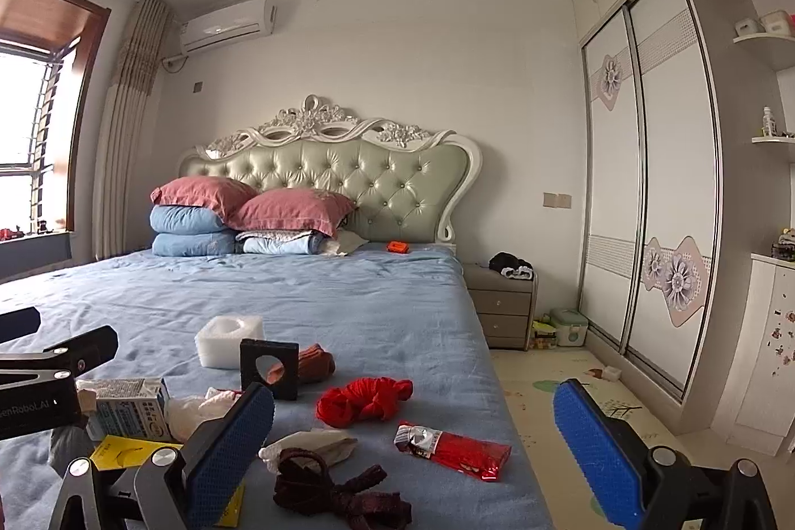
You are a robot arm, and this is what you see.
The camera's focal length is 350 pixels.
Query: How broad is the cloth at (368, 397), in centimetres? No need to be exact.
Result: 4
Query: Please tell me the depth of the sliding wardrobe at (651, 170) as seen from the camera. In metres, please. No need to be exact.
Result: 1.32
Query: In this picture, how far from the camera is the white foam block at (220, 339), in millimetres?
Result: 406
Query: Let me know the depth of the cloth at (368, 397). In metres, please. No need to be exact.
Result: 0.33
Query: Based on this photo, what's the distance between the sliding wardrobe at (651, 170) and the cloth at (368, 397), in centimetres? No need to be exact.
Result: 169
